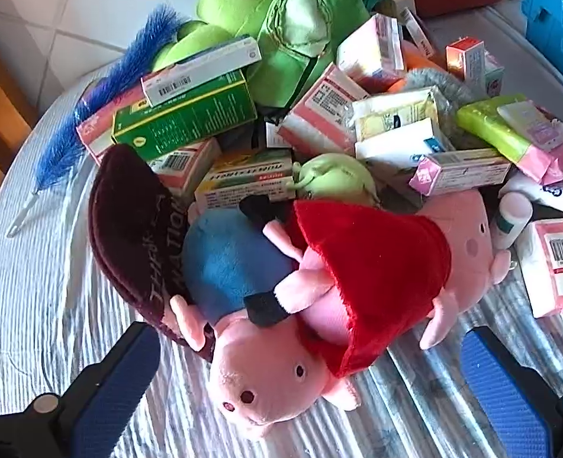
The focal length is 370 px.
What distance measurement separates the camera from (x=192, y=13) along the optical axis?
640 millimetres

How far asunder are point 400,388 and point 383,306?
0.119 meters

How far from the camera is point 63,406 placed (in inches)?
2.61

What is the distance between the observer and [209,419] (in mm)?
293

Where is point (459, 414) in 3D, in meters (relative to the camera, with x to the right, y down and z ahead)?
(0.147, 0.159, 0.253)

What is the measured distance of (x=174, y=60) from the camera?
15.29 inches

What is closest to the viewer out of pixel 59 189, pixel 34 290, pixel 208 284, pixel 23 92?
pixel 208 284

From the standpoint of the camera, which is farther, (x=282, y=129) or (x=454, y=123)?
(x=282, y=129)

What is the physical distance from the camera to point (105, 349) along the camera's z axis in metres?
0.344

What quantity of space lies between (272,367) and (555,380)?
0.260 m

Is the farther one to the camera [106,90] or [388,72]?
[106,90]

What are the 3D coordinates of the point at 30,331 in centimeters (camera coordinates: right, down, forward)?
(-32.2, 13.0, 37.0)

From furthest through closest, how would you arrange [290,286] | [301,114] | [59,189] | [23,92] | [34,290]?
[23,92]
[59,189]
[34,290]
[301,114]
[290,286]

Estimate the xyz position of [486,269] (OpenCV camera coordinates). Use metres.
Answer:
(0.165, 0.034, 0.260)

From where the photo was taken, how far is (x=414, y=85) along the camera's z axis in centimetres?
30.0

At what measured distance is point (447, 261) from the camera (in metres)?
0.243

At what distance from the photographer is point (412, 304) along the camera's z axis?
220 mm

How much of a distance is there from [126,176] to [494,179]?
12.25 inches

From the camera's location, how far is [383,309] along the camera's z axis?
0.208m

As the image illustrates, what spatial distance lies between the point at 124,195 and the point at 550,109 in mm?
537

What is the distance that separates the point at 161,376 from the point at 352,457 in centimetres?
19.1

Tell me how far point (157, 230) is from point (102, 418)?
9.31 inches

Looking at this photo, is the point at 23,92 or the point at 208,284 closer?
the point at 208,284
